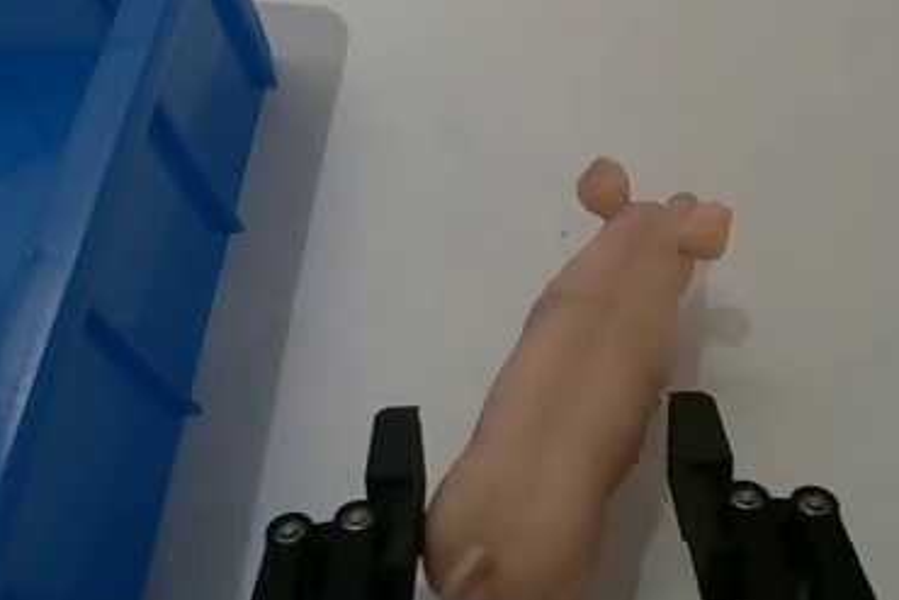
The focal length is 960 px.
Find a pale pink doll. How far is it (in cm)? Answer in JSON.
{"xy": [579, 377], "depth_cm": 17.0}
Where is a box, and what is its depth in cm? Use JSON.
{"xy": [112, 217], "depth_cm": 16.8}
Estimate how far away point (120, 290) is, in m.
0.183
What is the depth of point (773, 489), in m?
0.200
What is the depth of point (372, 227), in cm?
24.1
